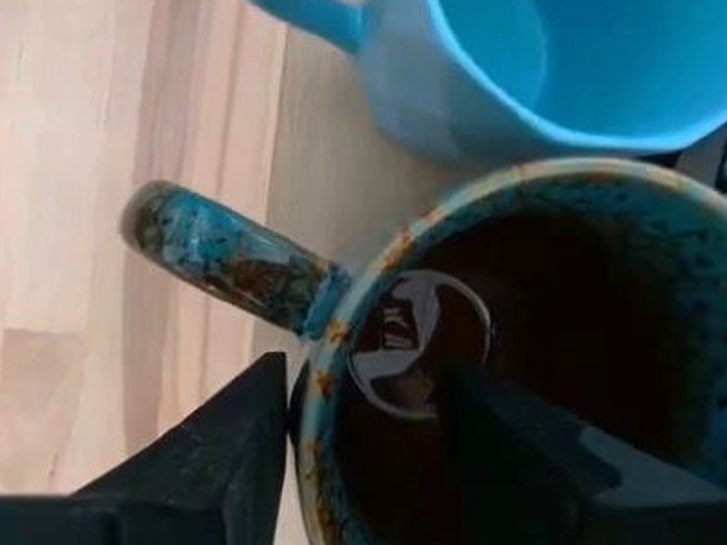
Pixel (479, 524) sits 8.8 cm from the camera.
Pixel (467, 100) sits 11.9 cm from the camera.
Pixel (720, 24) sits 13.8 cm from the camera.
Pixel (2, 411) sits 32.1 cm from the camera.
